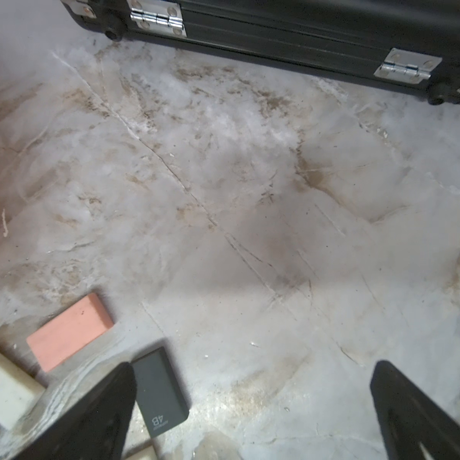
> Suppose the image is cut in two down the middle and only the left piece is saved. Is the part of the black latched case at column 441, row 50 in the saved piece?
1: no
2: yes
1
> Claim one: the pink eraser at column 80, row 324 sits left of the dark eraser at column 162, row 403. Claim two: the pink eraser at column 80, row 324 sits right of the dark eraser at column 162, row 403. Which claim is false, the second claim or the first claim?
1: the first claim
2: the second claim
2
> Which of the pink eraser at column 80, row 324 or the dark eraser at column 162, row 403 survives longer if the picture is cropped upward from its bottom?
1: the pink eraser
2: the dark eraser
1
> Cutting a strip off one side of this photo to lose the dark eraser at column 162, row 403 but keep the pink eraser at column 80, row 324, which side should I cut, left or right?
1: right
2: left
1
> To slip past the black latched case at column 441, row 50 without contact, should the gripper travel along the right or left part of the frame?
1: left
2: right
1
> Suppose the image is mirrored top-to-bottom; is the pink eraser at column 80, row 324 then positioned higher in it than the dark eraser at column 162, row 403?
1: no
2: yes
1
